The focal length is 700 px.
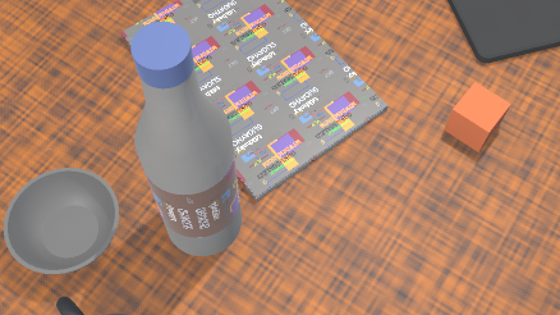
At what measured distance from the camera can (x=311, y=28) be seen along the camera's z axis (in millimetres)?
631

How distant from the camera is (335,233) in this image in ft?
1.808

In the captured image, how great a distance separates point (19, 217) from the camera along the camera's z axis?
53.7 centimetres

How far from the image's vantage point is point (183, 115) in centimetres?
38.5

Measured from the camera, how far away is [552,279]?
21.03 inches

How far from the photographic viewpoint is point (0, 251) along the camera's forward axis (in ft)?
1.785

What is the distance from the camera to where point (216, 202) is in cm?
46.6

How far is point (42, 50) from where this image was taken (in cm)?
63.1

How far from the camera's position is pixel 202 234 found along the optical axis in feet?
1.649
